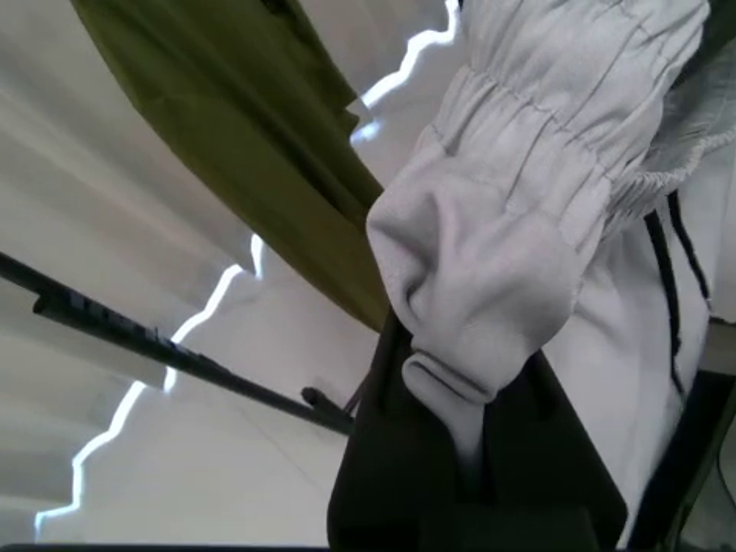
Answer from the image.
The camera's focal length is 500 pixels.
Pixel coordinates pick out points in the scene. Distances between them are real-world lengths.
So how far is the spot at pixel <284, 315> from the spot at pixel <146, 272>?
1.2 feet
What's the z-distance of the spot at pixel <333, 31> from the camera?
4.8 feet
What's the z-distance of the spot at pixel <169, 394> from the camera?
4.6 feet
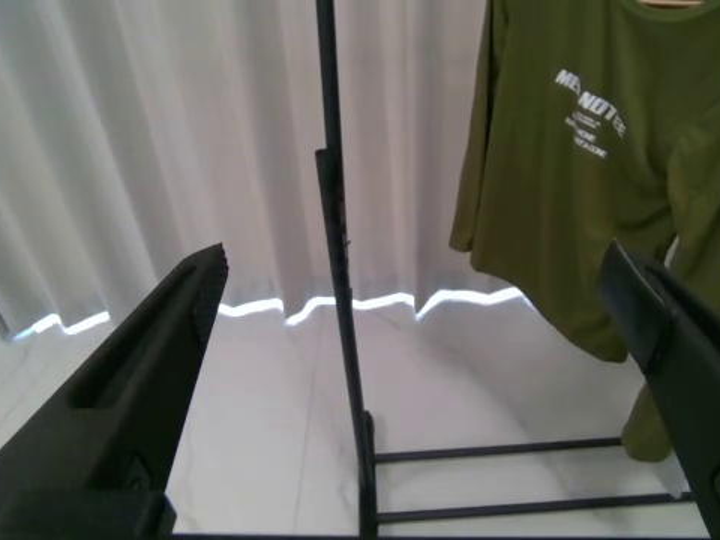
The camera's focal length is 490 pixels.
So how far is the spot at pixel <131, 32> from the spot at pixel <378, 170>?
2.3 feet
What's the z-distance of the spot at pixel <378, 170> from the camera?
4.5 feet
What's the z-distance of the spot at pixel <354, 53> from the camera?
4.0 feet
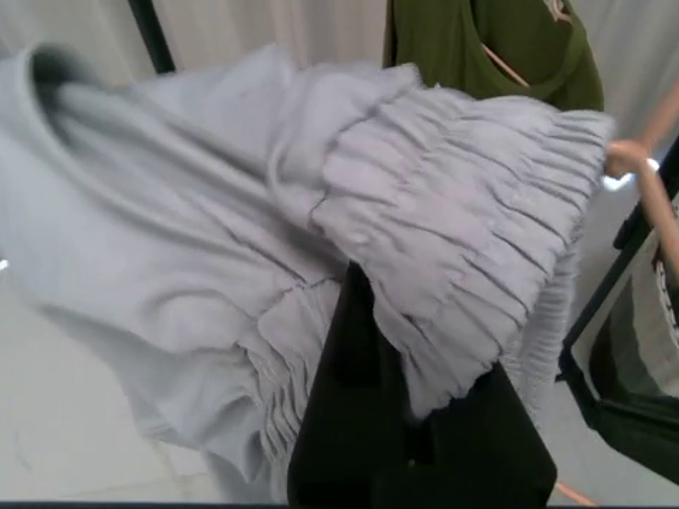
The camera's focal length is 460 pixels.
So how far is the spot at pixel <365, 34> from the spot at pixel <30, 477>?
4.5 feet
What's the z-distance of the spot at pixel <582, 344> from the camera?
3.9 feet
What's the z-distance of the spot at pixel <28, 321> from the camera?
4.6 feet
